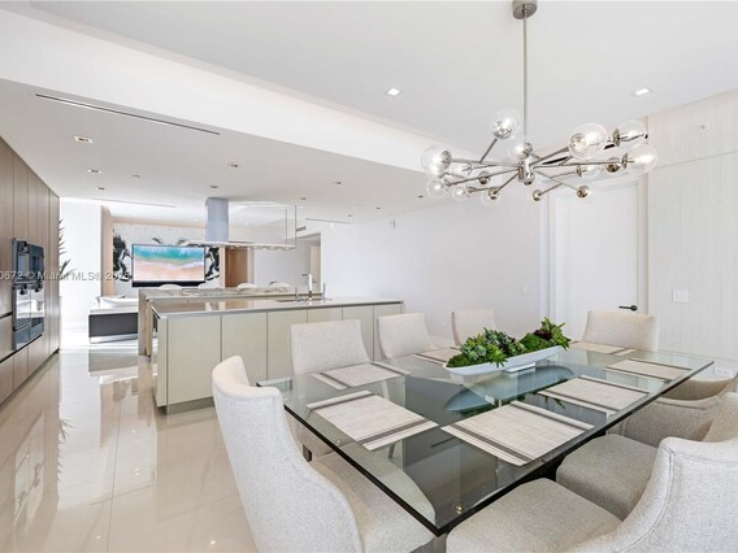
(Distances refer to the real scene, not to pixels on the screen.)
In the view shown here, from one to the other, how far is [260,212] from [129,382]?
426 cm

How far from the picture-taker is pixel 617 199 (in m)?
3.76

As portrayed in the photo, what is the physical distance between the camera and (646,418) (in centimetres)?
191

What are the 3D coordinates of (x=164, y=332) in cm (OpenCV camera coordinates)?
(-178, 49, 320)

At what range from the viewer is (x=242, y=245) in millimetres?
5848

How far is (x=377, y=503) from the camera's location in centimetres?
121

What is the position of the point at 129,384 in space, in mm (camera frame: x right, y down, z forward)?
(-2642, 1198, 4065)

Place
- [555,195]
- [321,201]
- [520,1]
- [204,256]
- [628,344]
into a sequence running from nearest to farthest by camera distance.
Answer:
[520,1], [628,344], [555,195], [321,201], [204,256]

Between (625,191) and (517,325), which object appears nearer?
(625,191)

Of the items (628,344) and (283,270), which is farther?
(283,270)

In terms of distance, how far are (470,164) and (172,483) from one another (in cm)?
251

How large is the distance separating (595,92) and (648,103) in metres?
0.55

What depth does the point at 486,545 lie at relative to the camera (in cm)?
100

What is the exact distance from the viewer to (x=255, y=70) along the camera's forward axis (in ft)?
8.11

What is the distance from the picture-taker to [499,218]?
4.93 meters

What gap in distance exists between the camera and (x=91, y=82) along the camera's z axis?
7.97 feet

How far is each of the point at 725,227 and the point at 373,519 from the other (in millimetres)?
3686

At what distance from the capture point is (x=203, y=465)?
2.36 metres

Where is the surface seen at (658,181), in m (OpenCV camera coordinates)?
(2.75, -0.91, 3.35)

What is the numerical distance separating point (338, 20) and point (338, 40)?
0.18m

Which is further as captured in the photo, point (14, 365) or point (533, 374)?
point (14, 365)

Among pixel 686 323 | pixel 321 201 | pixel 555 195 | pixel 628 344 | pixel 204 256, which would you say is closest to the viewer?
pixel 628 344

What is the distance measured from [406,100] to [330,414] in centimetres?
244
